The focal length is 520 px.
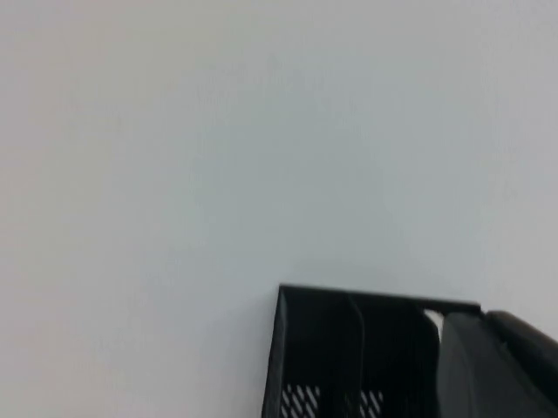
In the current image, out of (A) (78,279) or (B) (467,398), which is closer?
(B) (467,398)

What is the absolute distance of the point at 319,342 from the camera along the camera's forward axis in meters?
0.635

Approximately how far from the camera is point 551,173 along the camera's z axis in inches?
24.71

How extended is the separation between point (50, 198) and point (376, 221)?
1.224 ft

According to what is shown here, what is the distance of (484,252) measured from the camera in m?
0.638

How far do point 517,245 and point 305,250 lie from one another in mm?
257

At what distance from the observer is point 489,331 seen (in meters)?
0.100

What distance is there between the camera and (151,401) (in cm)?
64.2

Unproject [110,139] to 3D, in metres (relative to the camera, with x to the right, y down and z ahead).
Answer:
(-0.184, -0.085, 0.589)

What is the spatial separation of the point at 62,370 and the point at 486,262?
520 mm

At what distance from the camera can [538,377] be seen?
88 millimetres

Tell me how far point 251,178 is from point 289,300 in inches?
5.95

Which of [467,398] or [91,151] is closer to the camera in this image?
[467,398]

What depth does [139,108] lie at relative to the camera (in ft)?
1.922

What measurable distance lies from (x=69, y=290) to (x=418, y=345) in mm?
402

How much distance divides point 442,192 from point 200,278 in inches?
11.87

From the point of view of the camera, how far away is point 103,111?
584mm

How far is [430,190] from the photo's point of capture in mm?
619

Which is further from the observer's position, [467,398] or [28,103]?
[28,103]

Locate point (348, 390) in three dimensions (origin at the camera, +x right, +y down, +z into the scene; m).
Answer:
(0.082, 0.197, 0.595)

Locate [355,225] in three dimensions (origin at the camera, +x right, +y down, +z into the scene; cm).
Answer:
(9.4, 1.2, 61.9)
